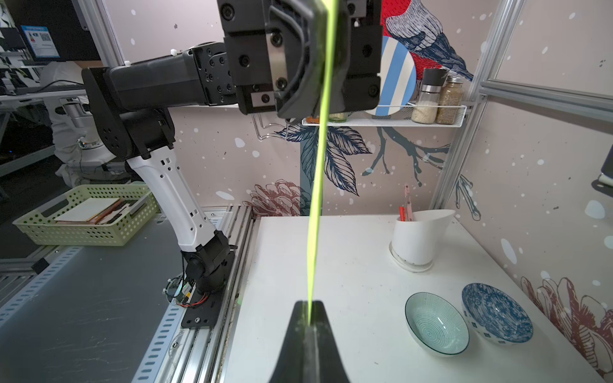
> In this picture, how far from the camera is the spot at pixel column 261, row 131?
The camera is separated from the spot at pixel column 261, row 131 by 694 millimetres.
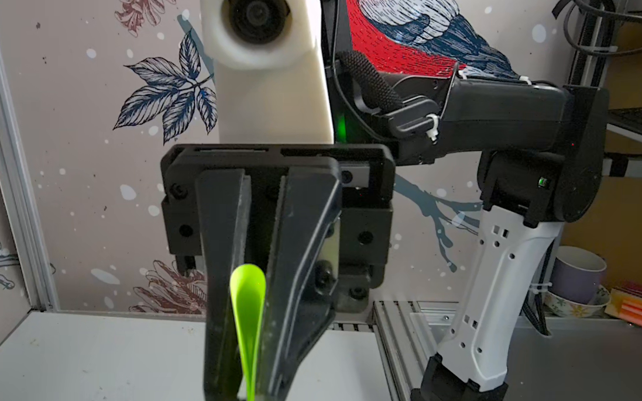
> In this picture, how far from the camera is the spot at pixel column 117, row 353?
The camera is separated from the spot at pixel column 117, row 353 by 671 millimetres.
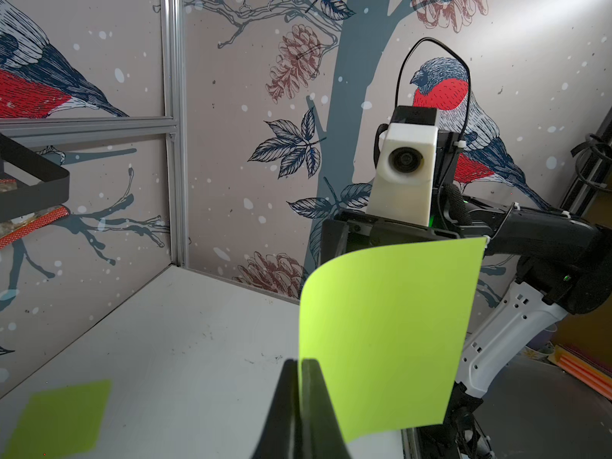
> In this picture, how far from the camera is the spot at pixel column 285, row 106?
The camera is separated from the spot at pixel column 285, row 106 by 654 millimetres.
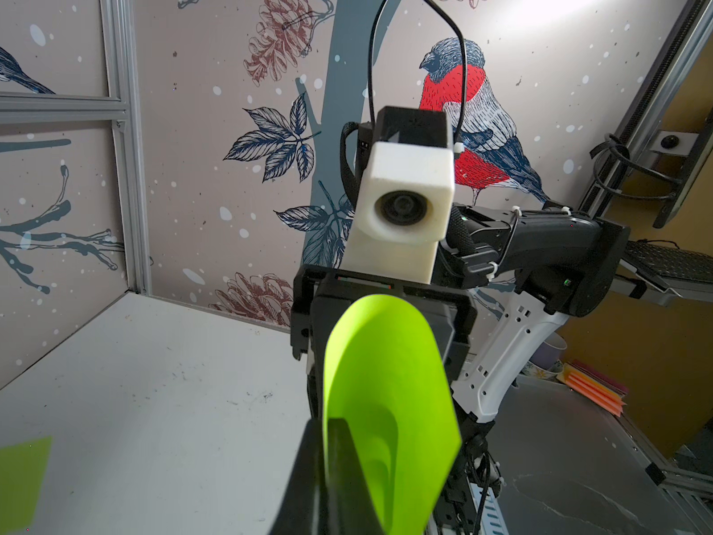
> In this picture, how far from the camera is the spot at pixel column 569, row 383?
The camera is separated from the spot at pixel column 569, row 383 by 847 millimetres.
